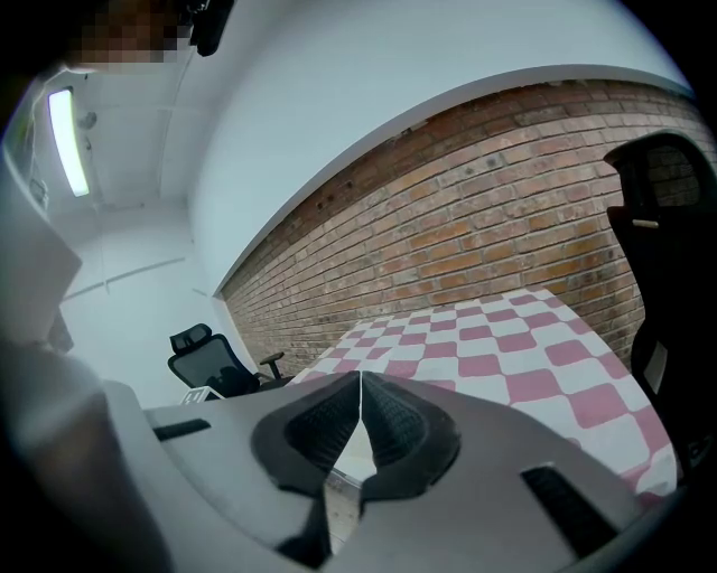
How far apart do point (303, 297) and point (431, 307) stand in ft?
2.54

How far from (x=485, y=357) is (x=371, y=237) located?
0.59 meters

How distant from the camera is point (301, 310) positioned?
3.642ft

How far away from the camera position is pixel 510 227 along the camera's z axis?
0.44 meters

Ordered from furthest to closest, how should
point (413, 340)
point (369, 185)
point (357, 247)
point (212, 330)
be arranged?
1. point (212, 330)
2. point (357, 247)
3. point (369, 185)
4. point (413, 340)

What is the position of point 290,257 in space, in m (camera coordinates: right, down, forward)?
(-0.439, -0.188, 1.013)

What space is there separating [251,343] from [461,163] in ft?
8.50

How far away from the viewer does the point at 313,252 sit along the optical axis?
0.90 m

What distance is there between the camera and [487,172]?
16.45 inches

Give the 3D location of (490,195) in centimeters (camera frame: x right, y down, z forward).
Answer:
(42.8, -30.7, 43.9)

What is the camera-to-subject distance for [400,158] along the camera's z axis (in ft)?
1.78

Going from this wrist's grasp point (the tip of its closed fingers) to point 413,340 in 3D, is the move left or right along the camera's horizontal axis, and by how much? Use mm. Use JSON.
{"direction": "right", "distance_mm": 168}

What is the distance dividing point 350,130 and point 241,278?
1.64m

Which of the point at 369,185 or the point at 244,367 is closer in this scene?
the point at 369,185

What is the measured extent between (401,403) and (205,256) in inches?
104.56

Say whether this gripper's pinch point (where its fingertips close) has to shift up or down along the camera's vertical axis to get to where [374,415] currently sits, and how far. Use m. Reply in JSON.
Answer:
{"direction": "down", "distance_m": 0.022}

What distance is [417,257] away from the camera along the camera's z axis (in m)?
0.63

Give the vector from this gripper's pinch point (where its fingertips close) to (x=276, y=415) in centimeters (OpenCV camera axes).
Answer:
(-2.6, -0.2, -5.3)

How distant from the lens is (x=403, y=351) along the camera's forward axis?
0.45 m

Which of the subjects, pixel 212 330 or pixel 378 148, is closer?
pixel 378 148

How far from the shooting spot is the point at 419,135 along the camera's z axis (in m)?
0.48

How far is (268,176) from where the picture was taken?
0.74 metres

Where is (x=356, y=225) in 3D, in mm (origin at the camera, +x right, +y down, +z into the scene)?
(-17, -276, 723)

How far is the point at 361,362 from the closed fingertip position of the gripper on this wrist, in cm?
41.2

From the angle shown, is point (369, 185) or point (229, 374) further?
point (229, 374)

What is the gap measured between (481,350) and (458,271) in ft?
1.09

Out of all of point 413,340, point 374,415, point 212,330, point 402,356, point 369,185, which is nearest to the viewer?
point 374,415
